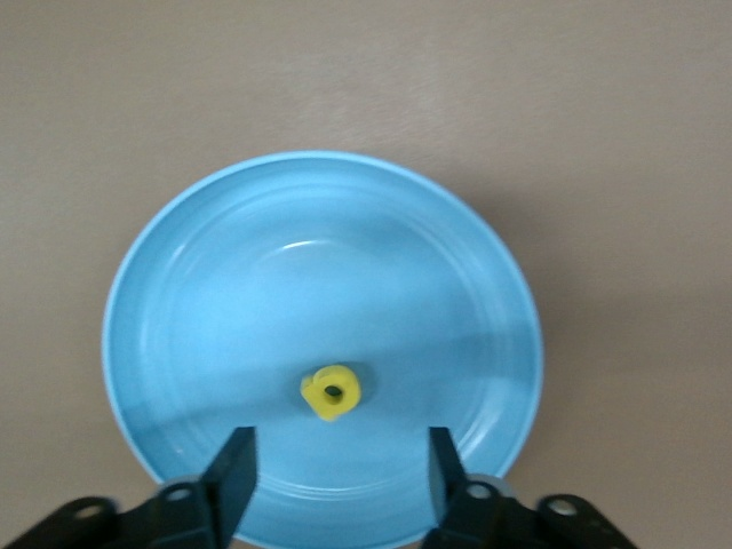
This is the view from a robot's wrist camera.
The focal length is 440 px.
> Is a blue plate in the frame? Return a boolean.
True
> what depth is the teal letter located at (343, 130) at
I don't see a teal letter.
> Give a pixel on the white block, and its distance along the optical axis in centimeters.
There isn't a white block in this view.
